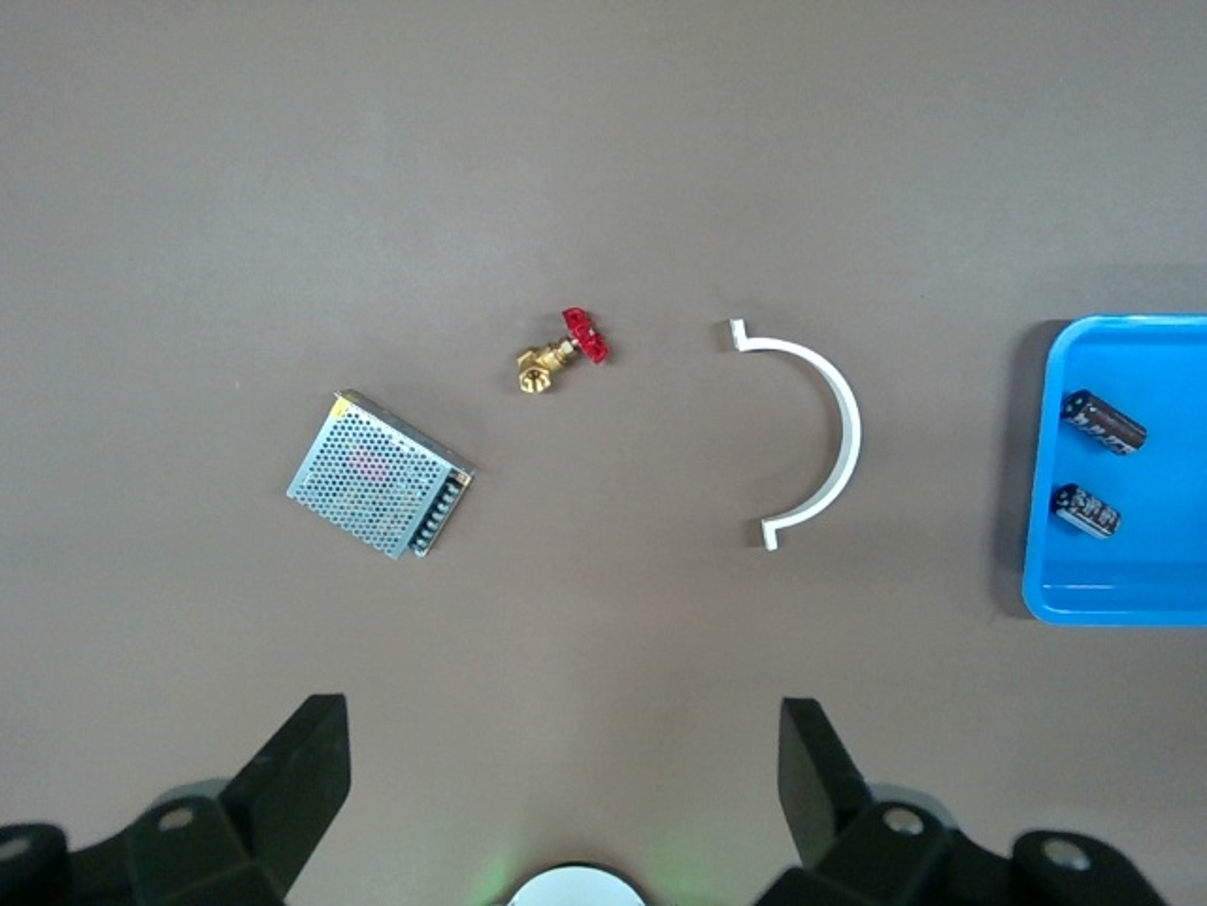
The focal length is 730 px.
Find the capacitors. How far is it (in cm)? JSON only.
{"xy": [1106, 419], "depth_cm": 59.9}
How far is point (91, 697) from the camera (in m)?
0.693
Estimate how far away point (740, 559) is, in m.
0.657
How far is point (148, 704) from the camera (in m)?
0.694
